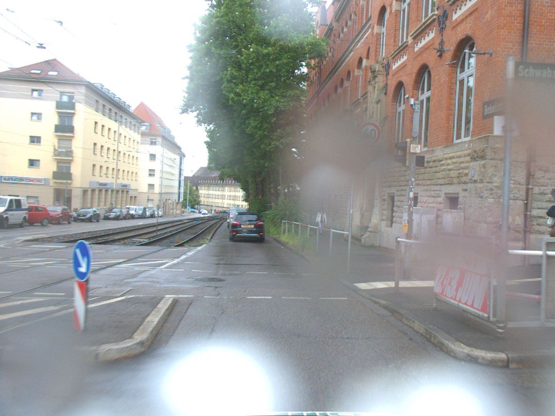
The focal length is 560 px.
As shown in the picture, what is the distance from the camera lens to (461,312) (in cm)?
782

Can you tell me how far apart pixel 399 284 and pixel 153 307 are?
5538 millimetres

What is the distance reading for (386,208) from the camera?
2344 centimetres

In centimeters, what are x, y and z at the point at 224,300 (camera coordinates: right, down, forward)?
(-87, 147, 935)

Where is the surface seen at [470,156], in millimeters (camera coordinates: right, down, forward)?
(5152, -1311, 14808)

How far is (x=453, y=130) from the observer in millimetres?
17047

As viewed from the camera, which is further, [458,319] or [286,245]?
[286,245]

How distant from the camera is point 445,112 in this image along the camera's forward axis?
1713 centimetres

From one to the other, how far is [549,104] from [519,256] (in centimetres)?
959

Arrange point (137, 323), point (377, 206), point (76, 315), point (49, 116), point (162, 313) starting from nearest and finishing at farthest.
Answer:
point (76, 315) < point (137, 323) < point (162, 313) < point (377, 206) < point (49, 116)

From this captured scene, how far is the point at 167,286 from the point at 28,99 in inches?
2626

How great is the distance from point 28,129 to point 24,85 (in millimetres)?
5196

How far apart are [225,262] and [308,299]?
7.51 metres

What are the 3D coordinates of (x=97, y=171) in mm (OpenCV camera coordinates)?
(-24844, -4752, 77828)

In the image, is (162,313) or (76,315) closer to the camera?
(76,315)

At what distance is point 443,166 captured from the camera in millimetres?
16946

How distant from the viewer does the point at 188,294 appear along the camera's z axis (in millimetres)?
9828

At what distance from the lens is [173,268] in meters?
14.1

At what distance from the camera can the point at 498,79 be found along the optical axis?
13.8 metres

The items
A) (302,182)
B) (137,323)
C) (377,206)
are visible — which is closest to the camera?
(137,323)

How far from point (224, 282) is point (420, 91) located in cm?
1257

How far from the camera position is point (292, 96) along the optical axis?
36.1 meters

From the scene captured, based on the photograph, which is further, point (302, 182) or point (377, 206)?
point (302, 182)
